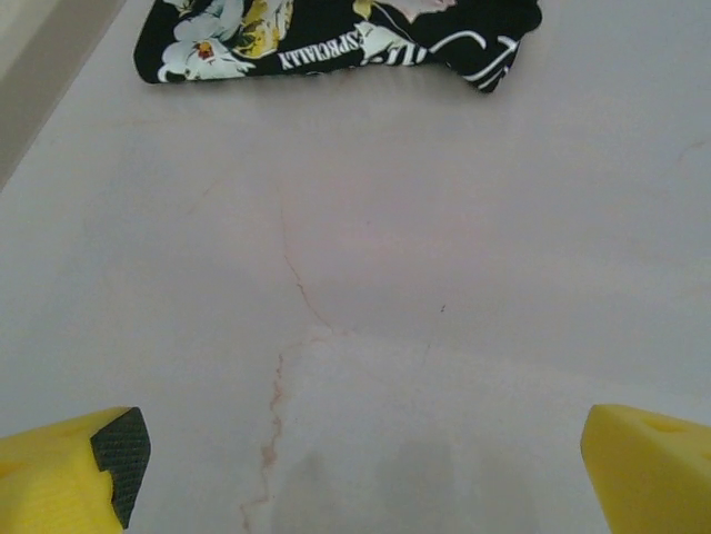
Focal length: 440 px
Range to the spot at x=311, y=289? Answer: The spot at x=311, y=289 sits 0.202 meters from the camera.
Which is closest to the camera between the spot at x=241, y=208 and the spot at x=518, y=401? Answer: The nearer to the camera, of the spot at x=241, y=208 and the spot at x=518, y=401, is the spot at x=518, y=401.
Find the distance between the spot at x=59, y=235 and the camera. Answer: The spot at x=59, y=235 appears at a camera distance of 0.232 meters.
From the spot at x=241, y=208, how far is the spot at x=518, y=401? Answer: Measured point to point, the spot at x=241, y=208 and the spot at x=518, y=401 are 0.158 meters apart.
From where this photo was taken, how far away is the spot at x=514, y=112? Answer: The distance between the lens and the spot at x=514, y=112 is 0.232 meters.
